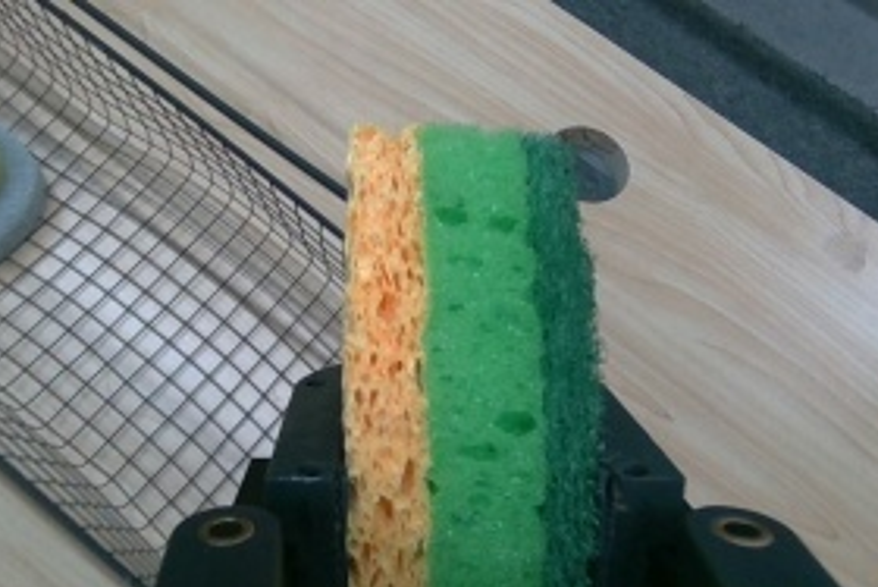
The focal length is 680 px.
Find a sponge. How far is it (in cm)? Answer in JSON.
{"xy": [468, 340], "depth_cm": 7.5}
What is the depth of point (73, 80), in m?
0.356
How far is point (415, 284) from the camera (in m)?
0.078
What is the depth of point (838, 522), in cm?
33.2
